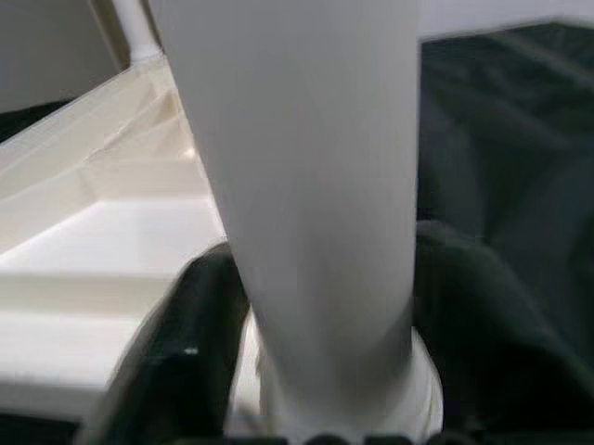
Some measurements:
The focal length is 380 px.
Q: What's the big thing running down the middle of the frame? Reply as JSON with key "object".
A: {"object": "smooth white cylindrical post"}
Q: What's the distance to pixel [406, 413] from the camera position?
A: Approximately 8.0 cm
Q: What's the depth of pixel [297, 273] in this frame?
A: Approximately 6.1 cm
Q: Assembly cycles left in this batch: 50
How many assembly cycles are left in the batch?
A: 50 cycles
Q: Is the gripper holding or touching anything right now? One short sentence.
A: The dark gripper fingers are on either side of a white cylinder, and it looks like they're gripping it or about to.
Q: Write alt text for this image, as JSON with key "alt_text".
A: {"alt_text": "Close-up of a white cylinder between dark gripper fingers, with a ribbed white panel on the left and dark material on the right."}
Q: Say the depth of the leg seen at [316, 186].
A: Approximately 5.5 cm
